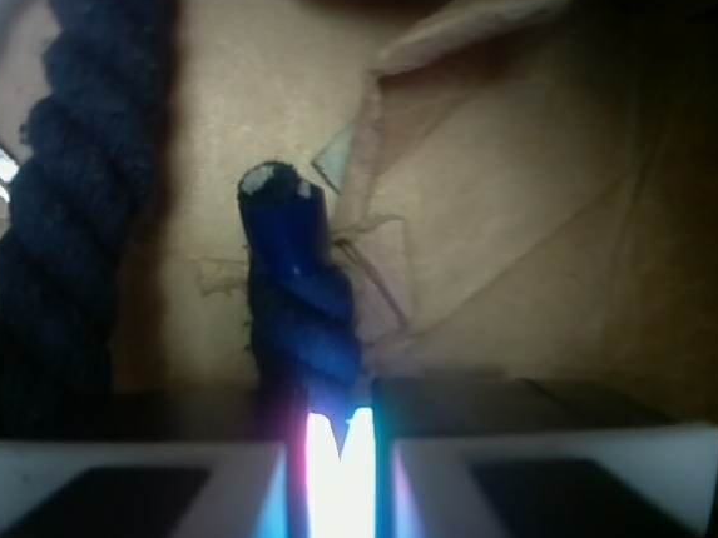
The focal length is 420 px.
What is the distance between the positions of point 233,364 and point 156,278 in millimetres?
21

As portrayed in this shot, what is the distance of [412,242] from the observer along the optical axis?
76 millimetres

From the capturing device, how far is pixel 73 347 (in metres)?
0.053

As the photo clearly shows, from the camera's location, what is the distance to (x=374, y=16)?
73 mm

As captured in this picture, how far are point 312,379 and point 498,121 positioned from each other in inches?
2.17

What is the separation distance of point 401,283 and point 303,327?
0.023 meters

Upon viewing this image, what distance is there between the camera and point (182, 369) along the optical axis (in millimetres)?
73

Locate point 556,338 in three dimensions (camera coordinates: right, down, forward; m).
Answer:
(0.037, 0.013, 0.079)

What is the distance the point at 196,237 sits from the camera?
7.2 cm

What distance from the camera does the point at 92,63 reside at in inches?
2.27

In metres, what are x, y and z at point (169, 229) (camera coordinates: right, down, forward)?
(-0.034, -0.007, 0.072)

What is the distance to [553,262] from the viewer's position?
3.06 inches

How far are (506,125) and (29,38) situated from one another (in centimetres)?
8.8

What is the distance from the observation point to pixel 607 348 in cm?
7.9

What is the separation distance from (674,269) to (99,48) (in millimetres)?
106

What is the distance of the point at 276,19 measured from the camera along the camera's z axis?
7.1cm

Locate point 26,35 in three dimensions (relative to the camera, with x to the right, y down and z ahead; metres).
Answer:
(-0.059, -0.042, 0.064)
